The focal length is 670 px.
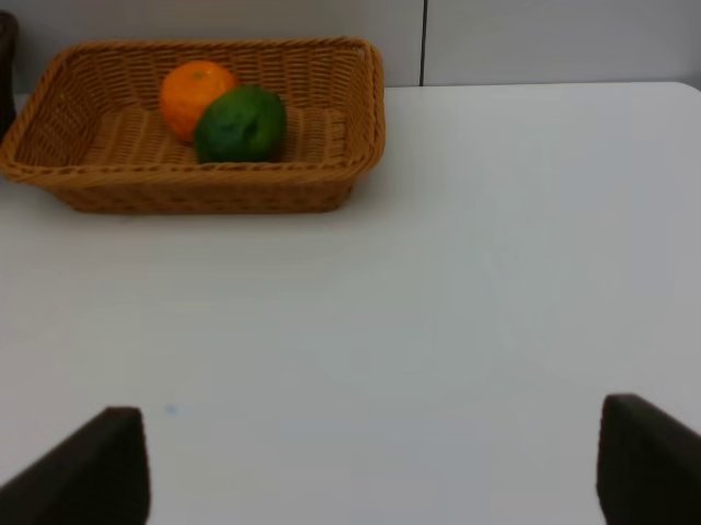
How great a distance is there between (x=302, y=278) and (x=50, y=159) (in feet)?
0.80

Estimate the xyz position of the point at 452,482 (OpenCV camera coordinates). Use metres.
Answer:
(0.058, 0.127, 0.390)

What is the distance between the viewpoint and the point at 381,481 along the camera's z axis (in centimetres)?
39.2

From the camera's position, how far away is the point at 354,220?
1.793 feet

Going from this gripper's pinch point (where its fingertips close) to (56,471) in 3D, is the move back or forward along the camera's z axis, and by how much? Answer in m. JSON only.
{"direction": "back", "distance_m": 0.027}

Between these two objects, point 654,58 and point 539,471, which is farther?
point 654,58

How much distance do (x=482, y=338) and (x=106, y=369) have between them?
0.26 m

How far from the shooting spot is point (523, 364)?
445 mm

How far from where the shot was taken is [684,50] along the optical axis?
25.52 inches

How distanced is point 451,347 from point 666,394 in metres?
0.14

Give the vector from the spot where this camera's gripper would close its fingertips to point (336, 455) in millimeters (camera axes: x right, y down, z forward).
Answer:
(-12, 86, 284)

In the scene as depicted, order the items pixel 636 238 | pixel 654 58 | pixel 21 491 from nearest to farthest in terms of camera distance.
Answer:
1. pixel 21 491
2. pixel 636 238
3. pixel 654 58

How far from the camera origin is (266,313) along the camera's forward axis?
1.581ft

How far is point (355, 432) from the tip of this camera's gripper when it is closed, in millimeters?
303

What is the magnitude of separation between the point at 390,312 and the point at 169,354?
15.7 cm

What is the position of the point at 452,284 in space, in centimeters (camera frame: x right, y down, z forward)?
(7.4, 1.6, 49.5)

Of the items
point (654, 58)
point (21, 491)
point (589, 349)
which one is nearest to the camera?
point (21, 491)

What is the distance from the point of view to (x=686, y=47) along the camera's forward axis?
64.5 centimetres

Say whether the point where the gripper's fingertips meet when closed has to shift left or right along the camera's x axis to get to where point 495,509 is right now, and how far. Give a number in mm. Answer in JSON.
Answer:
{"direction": "right", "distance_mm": 78}

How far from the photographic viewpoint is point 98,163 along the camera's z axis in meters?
0.60

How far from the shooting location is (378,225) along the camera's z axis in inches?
21.28

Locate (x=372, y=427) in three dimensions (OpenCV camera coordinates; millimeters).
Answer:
(12, 102, 416)

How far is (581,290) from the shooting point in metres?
0.49

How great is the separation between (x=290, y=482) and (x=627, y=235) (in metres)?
0.32

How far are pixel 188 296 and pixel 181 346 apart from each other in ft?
0.15

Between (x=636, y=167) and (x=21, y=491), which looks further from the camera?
(x=636, y=167)

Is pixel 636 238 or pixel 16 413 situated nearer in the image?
pixel 16 413
